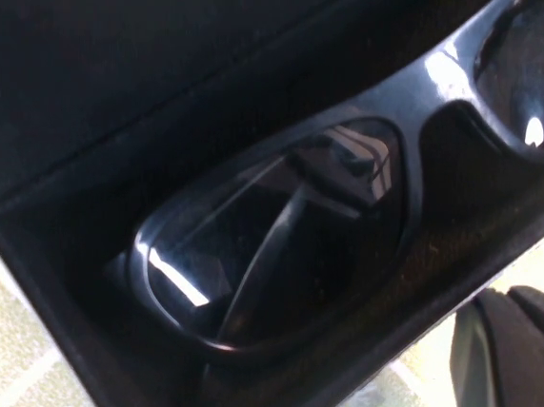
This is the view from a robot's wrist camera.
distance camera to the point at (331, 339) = 10.1 cm.
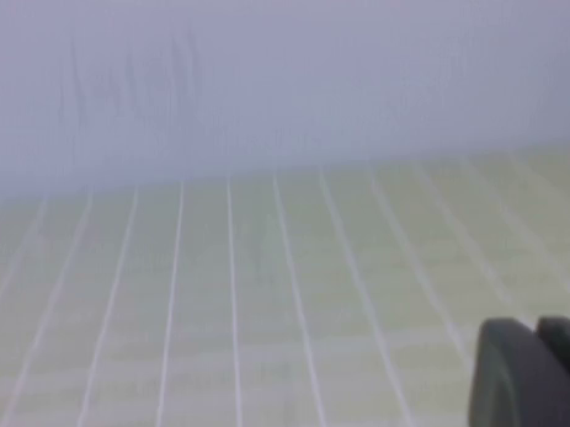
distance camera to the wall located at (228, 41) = 70.7 cm.
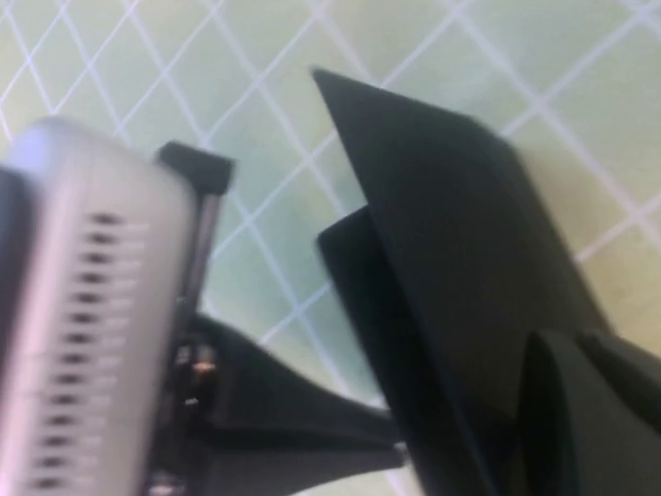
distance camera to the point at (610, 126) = 19.9 cm.
